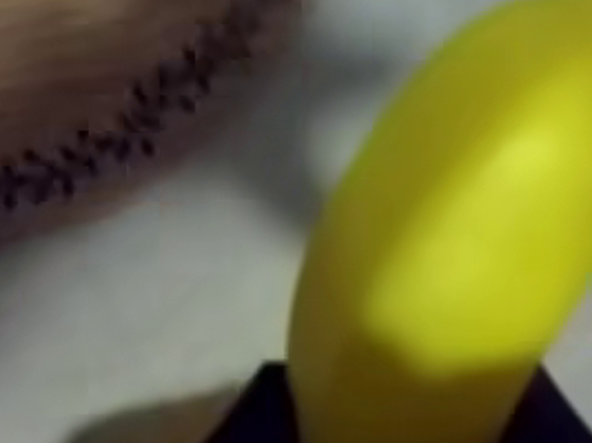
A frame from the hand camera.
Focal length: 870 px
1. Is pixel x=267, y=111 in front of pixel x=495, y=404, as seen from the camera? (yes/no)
No
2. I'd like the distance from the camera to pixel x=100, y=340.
35.0 cm
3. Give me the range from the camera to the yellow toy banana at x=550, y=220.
8.9 cm
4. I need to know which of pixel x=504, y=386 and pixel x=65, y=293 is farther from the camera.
Pixel x=65, y=293
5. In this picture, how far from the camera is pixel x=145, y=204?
34.2 cm
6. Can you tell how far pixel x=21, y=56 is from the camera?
31.3 cm
